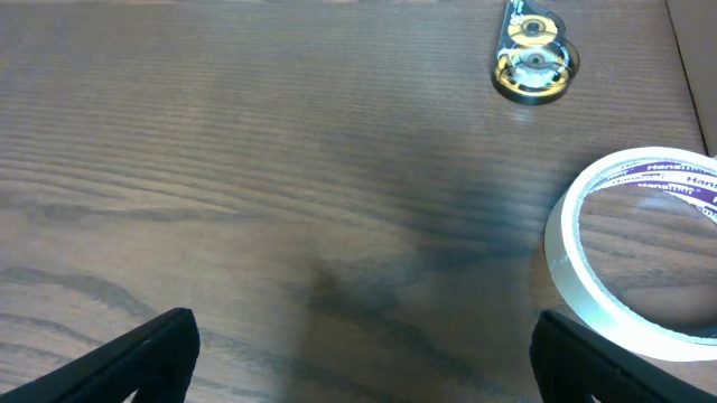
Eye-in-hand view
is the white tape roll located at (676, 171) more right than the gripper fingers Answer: Yes
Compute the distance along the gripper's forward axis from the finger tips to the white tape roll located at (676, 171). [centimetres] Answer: That'd be 8.6 centimetres.
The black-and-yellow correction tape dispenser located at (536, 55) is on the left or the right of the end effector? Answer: My answer: right.
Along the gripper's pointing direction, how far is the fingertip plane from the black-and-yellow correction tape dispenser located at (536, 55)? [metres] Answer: 0.159 metres ahead.
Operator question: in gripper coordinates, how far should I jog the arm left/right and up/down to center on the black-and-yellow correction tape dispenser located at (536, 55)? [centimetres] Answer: Move the gripper 10.3 centimetres to the right and 5.6 centimetres up.
